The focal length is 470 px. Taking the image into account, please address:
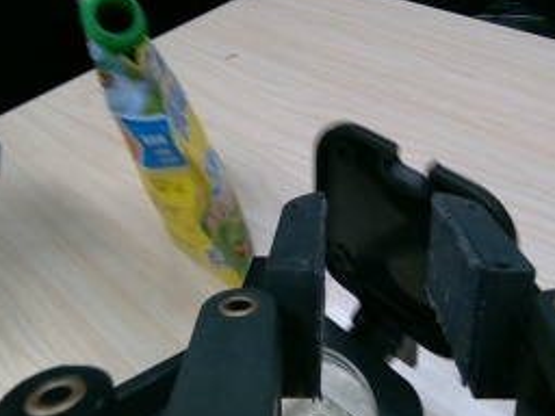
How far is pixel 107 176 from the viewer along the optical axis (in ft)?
1.31

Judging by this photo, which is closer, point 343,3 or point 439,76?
point 439,76

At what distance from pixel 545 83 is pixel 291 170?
0.25 metres

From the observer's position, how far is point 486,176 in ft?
1.11

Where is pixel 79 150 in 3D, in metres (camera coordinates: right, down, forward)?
(-0.169, -0.050, 0.429)

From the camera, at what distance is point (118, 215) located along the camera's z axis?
36.6 cm

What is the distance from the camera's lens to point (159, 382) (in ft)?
0.22

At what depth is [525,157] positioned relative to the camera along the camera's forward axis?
13.59 inches

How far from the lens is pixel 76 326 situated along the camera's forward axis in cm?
30.3

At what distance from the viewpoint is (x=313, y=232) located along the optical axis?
8.4cm

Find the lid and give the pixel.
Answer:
(378, 228)

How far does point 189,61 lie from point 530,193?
365 mm

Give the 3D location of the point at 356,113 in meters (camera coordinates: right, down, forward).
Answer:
(0.071, -0.084, 0.411)

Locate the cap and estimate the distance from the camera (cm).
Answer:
(113,18), 18.4 cm

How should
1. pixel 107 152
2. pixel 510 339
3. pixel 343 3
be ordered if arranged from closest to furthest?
pixel 510 339 → pixel 107 152 → pixel 343 3

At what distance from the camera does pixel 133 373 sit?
275mm

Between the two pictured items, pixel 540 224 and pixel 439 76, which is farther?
pixel 439 76

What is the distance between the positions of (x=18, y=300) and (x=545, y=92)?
44.6 centimetres

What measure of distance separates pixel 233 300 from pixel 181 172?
0.16 meters
